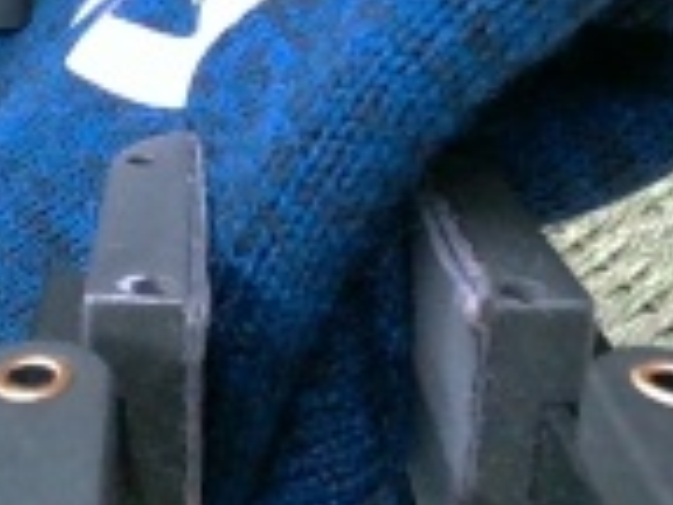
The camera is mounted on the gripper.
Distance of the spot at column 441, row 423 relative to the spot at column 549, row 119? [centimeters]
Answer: 3.3 centimetres
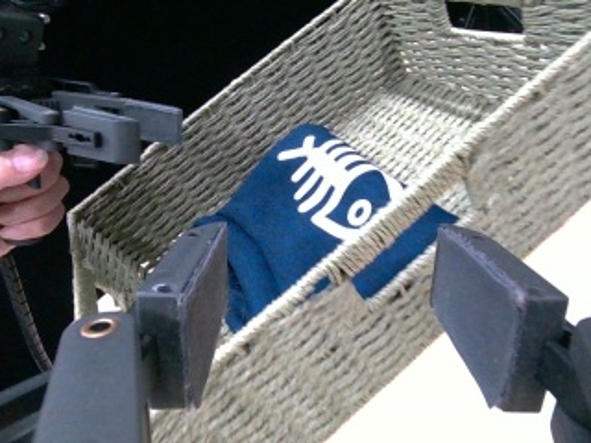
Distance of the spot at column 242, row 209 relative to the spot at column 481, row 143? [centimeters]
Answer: 21.3 centimetres
